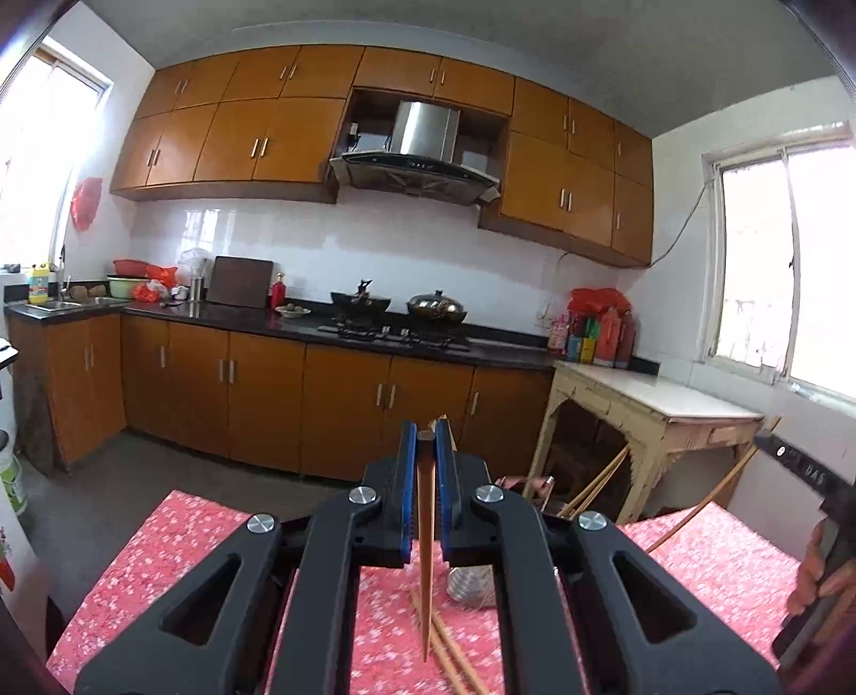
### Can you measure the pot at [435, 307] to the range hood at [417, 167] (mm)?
The real-world distance between the pot at [435, 307] and the range hood at [417, 167] is approximately 696mm.

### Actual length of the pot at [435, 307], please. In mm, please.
At its longest, the pot at [435, 307] measures roughly 281mm.

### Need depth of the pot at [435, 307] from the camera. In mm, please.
The distance between the lens and the pot at [435, 307] is 1596mm.

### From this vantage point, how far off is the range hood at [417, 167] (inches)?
From where the picture was taken, the range hood at [417, 167] is about 55.7in away.

